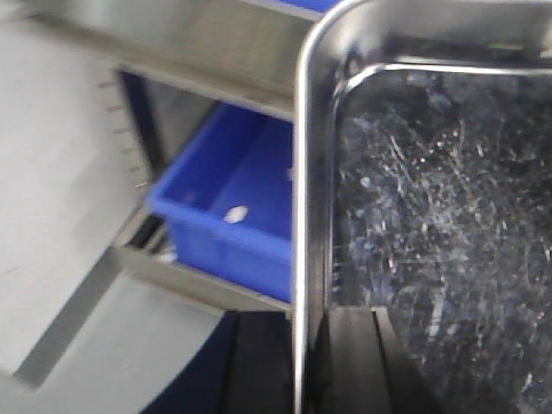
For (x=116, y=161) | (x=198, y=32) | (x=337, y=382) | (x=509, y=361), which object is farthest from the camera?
(x=116, y=161)

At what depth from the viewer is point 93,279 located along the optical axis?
1139 millimetres

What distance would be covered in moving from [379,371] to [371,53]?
110 millimetres

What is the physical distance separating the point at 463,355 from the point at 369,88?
0.078m

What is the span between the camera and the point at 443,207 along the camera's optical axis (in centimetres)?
15.6

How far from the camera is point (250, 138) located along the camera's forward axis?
3.372 ft

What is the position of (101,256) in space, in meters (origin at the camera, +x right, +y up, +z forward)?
(-0.340, -0.097, 1.128)

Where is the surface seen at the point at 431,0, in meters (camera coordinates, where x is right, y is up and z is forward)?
(0.048, 0.065, 0.174)

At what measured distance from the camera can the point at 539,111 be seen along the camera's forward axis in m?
0.163

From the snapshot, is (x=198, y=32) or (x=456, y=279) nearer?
(x=456, y=279)

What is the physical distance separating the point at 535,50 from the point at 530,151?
3.1 cm

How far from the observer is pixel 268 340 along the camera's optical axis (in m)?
0.101

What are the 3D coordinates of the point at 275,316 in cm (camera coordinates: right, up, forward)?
(0.0, -2.1, 10.9)

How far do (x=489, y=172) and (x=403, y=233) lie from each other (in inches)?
1.22

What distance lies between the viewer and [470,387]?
14.6 cm

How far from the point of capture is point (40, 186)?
879mm

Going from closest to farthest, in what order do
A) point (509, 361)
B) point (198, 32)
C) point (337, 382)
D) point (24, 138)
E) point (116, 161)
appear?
point (337, 382) < point (509, 361) < point (198, 32) < point (24, 138) < point (116, 161)

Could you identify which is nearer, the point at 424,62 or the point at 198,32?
the point at 424,62

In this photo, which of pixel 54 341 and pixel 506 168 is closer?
pixel 506 168

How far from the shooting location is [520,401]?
14.4 centimetres

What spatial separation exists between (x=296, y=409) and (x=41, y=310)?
1.050m

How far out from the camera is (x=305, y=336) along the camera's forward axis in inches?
4.16

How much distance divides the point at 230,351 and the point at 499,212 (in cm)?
9.4
